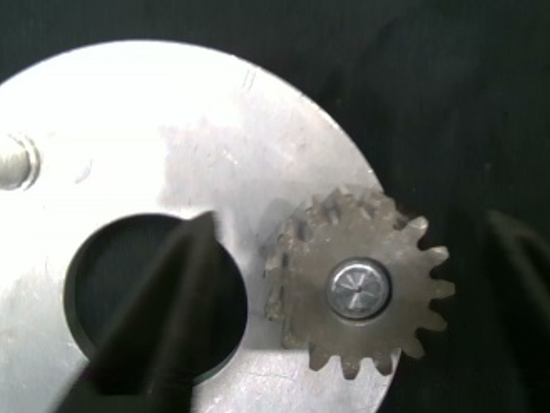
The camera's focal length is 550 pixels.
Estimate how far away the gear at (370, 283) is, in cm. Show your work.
Real size: about 3.7 cm
Edges: (272, 287), (449, 281)
Apparent size = sqrt((449 - 272)^2 + (287 - 281)^2) = 177 px
Distance from the camera = focal length * real size / apparent size = 550 * 3.7 / 177 = 11.5 cm
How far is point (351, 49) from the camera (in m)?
0.143
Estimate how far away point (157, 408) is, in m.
0.075
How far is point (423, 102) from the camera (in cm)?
14.5
